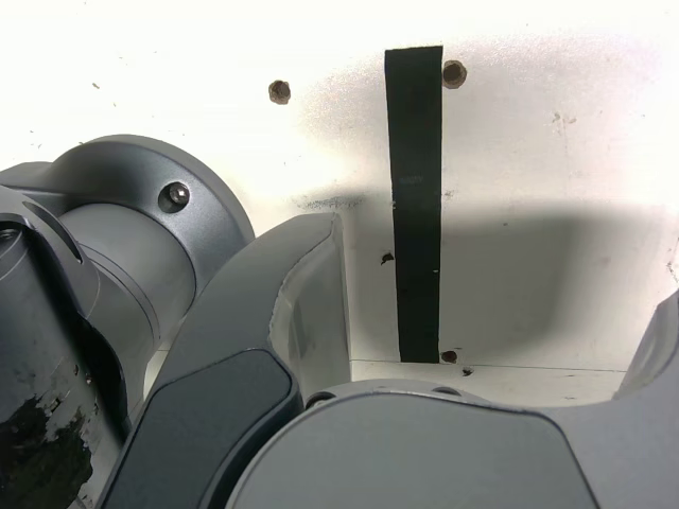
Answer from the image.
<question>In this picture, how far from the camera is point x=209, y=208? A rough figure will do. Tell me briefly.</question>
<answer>Depth: 175 mm.</answer>
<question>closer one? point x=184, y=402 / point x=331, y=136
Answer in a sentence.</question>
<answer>That's point x=184, y=402.</answer>
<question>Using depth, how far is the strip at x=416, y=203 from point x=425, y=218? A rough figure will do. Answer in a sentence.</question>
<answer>It's about 8 mm.</answer>
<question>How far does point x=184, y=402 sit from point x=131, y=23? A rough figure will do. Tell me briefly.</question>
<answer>Close to 150 mm.</answer>
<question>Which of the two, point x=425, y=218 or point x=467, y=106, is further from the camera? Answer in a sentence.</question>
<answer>The farther one is point x=425, y=218.</answer>
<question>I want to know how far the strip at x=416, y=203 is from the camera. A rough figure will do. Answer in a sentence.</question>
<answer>The camera is 173 mm from the strip at x=416, y=203.</answer>
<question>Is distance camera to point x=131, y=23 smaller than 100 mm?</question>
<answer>Nope</answer>
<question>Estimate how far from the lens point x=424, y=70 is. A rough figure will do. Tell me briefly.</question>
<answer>Roughly 146 mm.</answer>
